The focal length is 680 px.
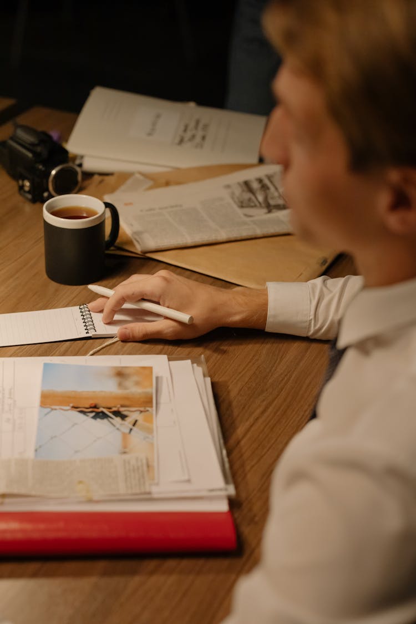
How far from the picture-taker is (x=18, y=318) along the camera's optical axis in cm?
104

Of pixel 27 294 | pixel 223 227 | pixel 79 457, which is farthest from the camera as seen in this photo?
pixel 223 227

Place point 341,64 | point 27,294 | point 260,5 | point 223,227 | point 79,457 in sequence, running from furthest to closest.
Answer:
point 260,5, point 223,227, point 27,294, point 79,457, point 341,64

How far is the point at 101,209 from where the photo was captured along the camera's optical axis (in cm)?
116

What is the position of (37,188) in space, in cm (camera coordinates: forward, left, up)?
(139, 35, 25)

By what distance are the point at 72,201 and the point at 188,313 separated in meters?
0.31

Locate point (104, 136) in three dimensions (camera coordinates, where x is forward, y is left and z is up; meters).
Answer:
(1.61, 0.24, 0.42)

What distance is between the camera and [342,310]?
107cm

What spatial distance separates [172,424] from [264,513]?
0.16 m

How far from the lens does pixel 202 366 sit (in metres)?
0.96

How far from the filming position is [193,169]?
1.56 m

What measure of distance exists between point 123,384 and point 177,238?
1.54 ft

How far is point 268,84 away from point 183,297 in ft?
4.20

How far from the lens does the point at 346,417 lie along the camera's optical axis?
58 cm

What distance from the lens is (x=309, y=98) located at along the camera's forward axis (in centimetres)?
55

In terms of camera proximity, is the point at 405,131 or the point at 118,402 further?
the point at 118,402

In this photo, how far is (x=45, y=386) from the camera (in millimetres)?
862

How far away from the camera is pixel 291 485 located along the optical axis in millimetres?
573

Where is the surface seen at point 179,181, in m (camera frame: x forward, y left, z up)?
(1.51, 0.06, 0.29)

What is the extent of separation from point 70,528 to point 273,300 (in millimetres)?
511

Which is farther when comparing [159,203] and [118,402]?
[159,203]

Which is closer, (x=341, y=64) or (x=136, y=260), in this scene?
(x=341, y=64)

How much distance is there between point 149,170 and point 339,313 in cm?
69
